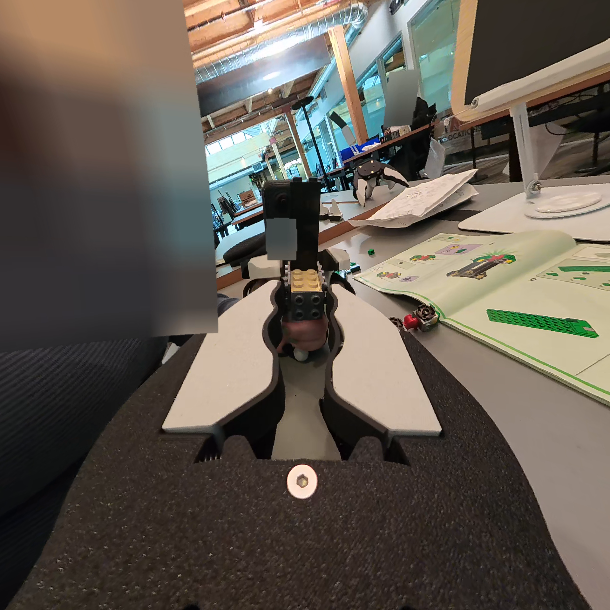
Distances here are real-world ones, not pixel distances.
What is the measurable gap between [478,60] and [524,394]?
0.460 meters

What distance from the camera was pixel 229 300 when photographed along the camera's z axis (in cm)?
37.7

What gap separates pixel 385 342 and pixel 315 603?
6.5 cm

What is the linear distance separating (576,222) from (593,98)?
1.577 meters

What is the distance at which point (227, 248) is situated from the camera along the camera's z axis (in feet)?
3.684

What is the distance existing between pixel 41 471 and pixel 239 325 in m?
0.208

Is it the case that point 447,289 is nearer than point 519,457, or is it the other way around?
point 519,457

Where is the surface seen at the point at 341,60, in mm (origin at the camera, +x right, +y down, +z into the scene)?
(605, -4069, 4259)

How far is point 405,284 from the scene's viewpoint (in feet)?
1.077

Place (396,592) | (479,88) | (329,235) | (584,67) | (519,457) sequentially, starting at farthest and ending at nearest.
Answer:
1. (329,235)
2. (479,88)
3. (584,67)
4. (519,457)
5. (396,592)

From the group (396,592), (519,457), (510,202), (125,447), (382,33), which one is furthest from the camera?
(382,33)

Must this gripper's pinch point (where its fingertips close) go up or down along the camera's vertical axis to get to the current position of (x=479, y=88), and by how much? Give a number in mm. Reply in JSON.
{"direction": "up", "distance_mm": 299}

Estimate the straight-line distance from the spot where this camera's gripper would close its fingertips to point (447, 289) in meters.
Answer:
0.192

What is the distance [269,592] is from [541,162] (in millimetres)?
2911

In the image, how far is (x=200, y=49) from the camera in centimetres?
371.8

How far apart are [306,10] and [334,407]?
5758 millimetres

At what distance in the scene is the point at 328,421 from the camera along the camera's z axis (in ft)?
0.253

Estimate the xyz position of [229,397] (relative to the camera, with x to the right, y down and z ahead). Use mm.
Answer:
(-21, 25, 69)

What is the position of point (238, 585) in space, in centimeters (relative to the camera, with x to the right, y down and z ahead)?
(-1.0, 4.2, 3.8)

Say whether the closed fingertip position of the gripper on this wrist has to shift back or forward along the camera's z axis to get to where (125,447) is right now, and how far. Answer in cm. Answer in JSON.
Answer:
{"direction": "back", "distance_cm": 8.5}

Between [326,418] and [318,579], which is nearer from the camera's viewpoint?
[318,579]

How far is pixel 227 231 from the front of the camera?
159.70 inches

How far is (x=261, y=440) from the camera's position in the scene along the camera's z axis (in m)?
0.207

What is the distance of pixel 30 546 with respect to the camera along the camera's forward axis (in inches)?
6.90

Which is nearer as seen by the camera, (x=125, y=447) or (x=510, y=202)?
(x=125, y=447)

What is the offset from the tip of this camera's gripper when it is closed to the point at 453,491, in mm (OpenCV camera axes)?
(30, 47, -92)

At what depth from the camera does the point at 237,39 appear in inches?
145.82
